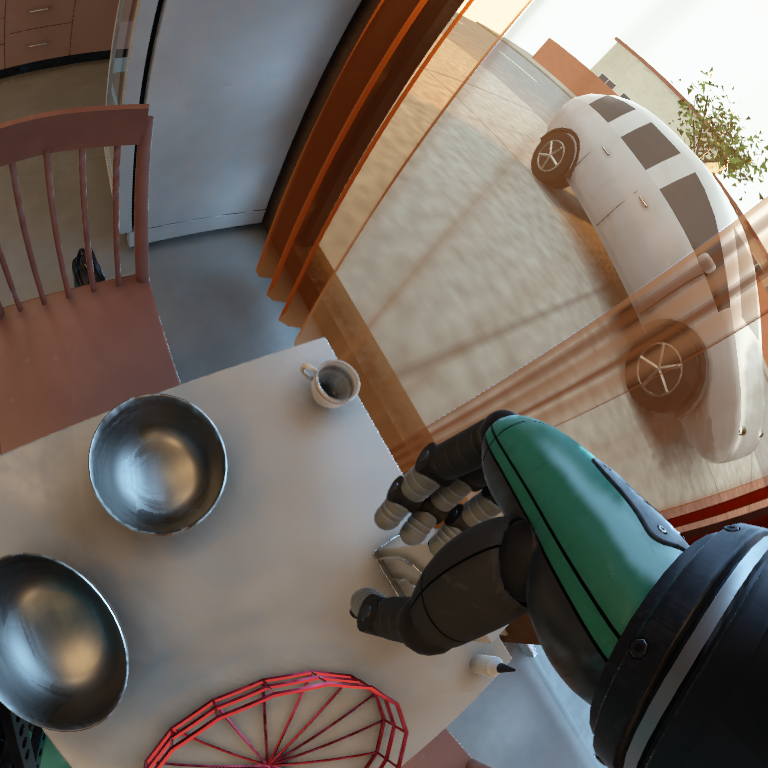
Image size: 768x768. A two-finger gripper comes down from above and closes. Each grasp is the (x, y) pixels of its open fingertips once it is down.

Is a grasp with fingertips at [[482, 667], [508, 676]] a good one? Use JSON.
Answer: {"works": true}

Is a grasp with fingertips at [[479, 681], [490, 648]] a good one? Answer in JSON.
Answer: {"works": false, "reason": "misses"}

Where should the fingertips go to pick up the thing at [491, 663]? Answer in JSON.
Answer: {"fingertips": [[491, 684], [501, 650]]}

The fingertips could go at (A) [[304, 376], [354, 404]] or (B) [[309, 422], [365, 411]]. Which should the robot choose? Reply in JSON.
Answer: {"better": "A", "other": "slips"}

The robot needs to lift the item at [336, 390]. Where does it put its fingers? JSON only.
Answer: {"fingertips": [[307, 369], [352, 409]]}

